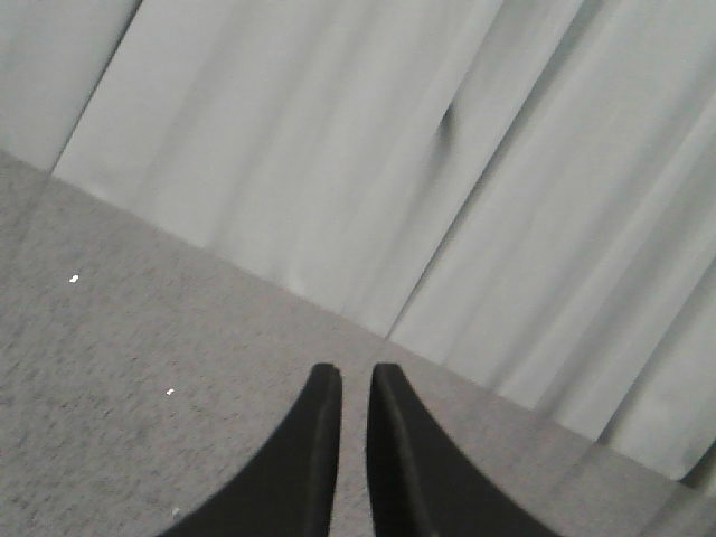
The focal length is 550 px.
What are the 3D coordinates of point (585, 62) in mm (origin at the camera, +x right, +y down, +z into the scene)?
(265, -215, 649)

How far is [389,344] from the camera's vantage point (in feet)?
2.319

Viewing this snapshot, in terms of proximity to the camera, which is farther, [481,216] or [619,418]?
[619,418]

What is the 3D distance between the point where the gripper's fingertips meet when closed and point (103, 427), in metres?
0.259

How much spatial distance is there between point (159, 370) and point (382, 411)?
33.7 cm

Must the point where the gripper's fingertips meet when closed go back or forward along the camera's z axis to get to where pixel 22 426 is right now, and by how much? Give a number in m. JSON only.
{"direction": "forward", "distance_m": 0.172}

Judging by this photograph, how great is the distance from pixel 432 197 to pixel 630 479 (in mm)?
477

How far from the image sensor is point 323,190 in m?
0.657

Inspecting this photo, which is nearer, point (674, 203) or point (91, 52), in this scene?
point (91, 52)

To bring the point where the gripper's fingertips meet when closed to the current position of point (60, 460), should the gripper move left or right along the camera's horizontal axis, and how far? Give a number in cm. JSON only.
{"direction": "left", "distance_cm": 15.1}

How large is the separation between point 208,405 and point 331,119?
1.212ft

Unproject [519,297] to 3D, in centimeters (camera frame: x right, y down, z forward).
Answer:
(22.3, 7.0, 76.4)

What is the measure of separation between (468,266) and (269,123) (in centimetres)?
30.4

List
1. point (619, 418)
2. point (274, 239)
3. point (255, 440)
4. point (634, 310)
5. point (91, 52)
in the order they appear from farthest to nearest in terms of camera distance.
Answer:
point (619, 418)
point (634, 310)
point (274, 239)
point (91, 52)
point (255, 440)

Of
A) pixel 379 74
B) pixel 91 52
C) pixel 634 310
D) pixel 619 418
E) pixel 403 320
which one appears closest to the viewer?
pixel 91 52

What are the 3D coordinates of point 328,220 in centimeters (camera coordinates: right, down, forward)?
(-3.7, -3.0, 66.5)

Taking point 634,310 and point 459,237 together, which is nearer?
point 459,237

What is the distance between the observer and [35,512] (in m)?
0.251

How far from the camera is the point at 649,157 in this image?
0.720 meters

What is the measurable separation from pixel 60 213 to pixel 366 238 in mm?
327

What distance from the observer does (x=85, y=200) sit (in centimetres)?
57.6

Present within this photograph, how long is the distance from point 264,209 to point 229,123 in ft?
0.370

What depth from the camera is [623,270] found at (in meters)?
0.751

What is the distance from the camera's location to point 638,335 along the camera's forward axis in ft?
2.573

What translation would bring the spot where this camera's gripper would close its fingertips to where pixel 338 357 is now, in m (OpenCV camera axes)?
(-0.021, 0.084, 0.465)

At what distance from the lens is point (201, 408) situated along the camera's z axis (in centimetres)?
38.2

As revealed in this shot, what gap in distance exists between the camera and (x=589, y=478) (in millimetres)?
677
